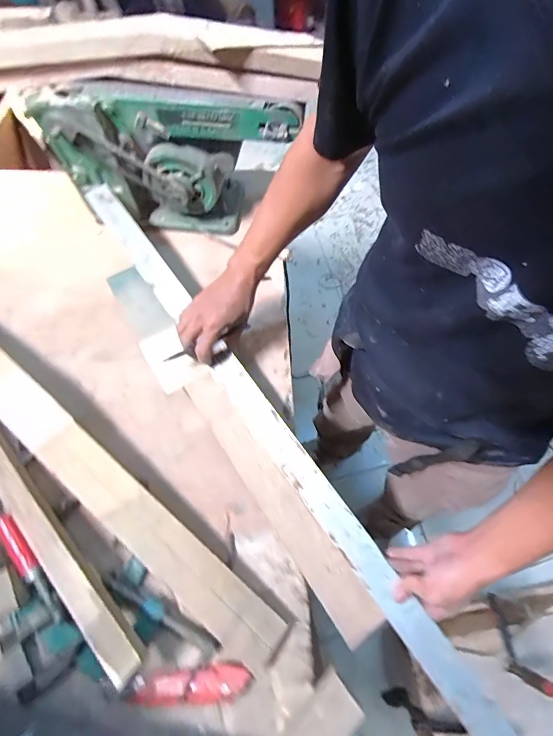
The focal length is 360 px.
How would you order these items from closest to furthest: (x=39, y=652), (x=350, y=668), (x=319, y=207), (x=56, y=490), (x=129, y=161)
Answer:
(x=319, y=207) < (x=39, y=652) < (x=56, y=490) < (x=129, y=161) < (x=350, y=668)

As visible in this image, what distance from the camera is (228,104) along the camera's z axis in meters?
0.549

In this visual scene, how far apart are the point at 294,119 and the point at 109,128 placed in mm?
305

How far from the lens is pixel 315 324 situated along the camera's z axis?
4.852 ft

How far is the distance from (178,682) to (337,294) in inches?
51.45

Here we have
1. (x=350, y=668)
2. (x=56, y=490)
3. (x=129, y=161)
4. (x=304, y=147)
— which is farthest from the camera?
(x=350, y=668)

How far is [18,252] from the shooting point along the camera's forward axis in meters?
0.770

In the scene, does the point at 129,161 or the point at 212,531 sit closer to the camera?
the point at 212,531

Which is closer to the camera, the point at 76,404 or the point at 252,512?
the point at 252,512

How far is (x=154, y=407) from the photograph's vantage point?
0.652m

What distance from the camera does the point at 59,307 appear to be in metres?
0.713

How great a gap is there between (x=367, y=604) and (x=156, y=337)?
0.500 m

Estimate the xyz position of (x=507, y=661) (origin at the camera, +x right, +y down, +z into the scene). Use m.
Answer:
(0.578, 0.711, 0.913)

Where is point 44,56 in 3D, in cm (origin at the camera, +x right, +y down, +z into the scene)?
(-33.8, -46.7, 54.0)

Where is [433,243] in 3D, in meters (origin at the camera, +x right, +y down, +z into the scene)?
(0.114, -0.091, 0.240)

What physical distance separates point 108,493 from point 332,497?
301 millimetres

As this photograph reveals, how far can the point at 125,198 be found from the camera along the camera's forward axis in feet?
2.420

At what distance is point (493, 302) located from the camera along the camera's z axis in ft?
0.740

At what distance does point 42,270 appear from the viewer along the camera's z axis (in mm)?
750

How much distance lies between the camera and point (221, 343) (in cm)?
59.1

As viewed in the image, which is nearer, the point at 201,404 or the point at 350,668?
the point at 201,404

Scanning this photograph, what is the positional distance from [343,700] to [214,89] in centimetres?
83.5

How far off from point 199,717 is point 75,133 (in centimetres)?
82.5
